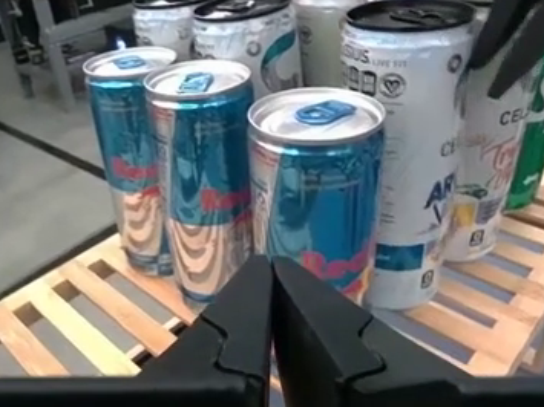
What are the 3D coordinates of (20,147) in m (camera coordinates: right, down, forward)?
(-1.484, -0.330, 2.777)

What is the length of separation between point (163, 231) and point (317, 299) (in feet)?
0.736

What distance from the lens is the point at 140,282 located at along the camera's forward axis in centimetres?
31.2

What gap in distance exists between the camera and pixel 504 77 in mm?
228

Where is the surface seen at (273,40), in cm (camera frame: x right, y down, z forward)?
(0.0, -8.4, 25.5)

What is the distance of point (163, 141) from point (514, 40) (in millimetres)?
166

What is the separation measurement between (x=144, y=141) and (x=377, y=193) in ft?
0.425

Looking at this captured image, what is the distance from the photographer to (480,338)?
10.53 inches

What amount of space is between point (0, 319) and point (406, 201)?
0.807 ft

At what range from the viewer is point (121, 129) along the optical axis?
0.261 metres

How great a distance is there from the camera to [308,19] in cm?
27.8

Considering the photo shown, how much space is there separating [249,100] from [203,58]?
49mm

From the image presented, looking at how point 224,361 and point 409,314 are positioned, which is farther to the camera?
point 409,314

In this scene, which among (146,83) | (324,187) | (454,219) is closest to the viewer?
(324,187)

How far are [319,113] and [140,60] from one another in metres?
0.126

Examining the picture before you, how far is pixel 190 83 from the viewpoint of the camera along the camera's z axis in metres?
0.233

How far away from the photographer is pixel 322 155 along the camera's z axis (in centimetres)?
18.3

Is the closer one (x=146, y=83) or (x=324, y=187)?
(x=324, y=187)

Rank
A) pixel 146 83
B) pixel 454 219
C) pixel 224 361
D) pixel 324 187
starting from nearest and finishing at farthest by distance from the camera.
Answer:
pixel 224 361 → pixel 324 187 → pixel 146 83 → pixel 454 219

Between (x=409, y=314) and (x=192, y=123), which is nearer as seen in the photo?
(x=192, y=123)

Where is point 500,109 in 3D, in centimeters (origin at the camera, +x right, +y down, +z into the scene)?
(11.1, -4.6, 25.4)

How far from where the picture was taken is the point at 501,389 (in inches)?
1.45

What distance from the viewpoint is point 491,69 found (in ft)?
0.787
